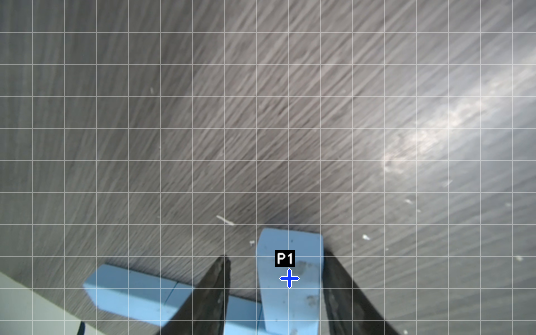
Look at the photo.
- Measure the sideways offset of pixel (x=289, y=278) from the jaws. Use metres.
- Right by 0.007 m
